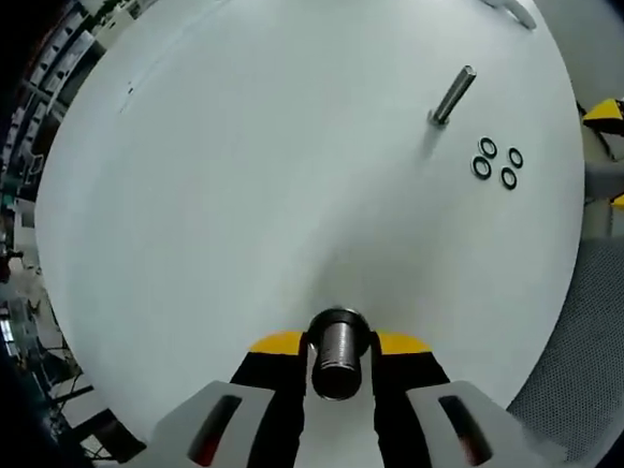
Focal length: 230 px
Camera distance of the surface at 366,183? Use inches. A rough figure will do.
6 in
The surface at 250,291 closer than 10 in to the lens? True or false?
true
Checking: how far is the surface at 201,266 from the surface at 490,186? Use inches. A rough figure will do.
9 in
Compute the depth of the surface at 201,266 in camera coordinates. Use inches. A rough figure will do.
6 in
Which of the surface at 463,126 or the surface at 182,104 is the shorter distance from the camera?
the surface at 463,126
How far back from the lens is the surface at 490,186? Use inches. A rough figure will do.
5 in
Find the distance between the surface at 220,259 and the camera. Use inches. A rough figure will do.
6 in
